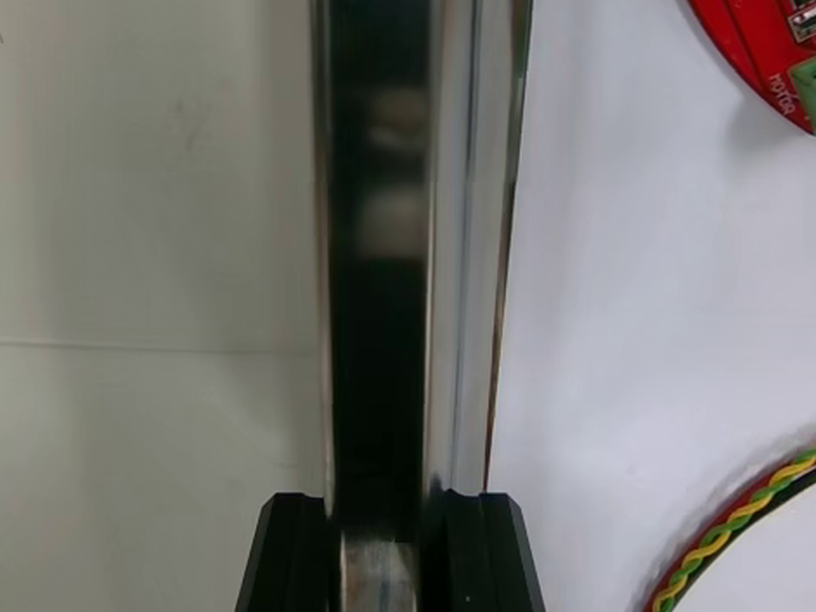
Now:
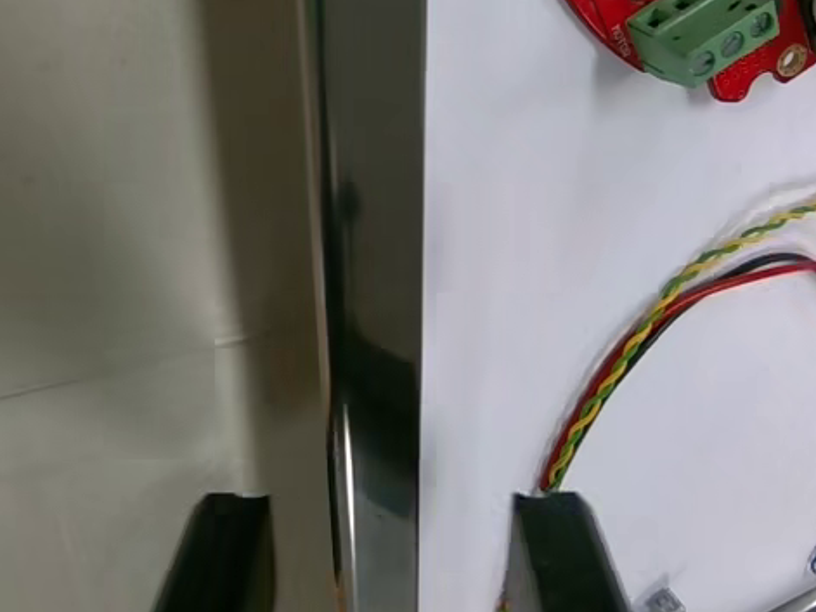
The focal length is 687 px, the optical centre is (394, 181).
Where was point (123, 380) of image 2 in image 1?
out of view
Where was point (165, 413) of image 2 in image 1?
out of view
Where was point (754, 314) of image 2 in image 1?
out of view
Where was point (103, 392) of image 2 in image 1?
out of view
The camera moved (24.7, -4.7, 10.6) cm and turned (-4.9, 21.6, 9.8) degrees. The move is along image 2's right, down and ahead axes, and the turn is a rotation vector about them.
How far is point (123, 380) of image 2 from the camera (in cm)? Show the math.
Same point in image 1: out of view, so can't triangulate
Estimated depth ≈ 10.2 cm
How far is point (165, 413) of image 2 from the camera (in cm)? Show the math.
Same point in image 1: out of view, so can't triangulate
Estimated depth ≈ 10.8 cm
